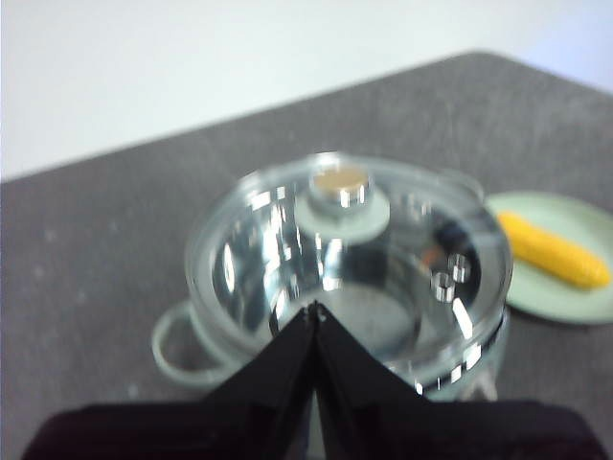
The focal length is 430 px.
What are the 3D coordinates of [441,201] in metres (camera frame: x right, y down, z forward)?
(0.108, -0.025, 0.370)

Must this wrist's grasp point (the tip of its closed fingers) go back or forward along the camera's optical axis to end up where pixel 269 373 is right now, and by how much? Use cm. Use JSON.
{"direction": "back", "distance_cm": 4.3}

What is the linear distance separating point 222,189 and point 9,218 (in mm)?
295

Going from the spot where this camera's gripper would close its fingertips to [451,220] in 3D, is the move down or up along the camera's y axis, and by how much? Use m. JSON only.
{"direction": "up", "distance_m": 0.035}

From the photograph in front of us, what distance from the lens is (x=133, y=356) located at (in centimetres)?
42.7

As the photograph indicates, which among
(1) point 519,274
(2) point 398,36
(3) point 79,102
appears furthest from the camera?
(2) point 398,36

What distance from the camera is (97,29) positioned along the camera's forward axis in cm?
63.4

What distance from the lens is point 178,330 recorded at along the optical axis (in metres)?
0.446

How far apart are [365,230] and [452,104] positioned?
58.8 cm

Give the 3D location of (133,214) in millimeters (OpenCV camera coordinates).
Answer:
(-246, -23, 597)

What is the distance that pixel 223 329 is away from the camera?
0.271m

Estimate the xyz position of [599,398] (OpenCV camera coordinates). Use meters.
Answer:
(0.239, 0.140, 0.365)

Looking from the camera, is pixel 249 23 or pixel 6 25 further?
pixel 249 23

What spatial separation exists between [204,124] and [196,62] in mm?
107

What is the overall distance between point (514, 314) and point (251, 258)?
0.266m

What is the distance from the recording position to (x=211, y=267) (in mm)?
335

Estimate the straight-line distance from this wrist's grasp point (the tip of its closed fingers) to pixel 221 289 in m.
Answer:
0.205

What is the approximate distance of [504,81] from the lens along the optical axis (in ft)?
2.779

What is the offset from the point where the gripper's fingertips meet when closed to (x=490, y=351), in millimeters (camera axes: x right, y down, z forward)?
(112, 50, 144)

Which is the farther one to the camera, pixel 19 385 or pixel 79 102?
pixel 79 102

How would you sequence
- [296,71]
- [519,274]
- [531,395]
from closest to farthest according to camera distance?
[531,395] < [519,274] < [296,71]

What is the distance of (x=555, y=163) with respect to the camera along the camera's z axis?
0.625 m

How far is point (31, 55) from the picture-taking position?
0.612 m

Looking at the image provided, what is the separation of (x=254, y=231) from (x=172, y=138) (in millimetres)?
443

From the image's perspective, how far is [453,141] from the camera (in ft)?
2.254

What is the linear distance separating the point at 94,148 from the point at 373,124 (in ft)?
1.540

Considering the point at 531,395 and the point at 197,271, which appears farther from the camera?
the point at 531,395
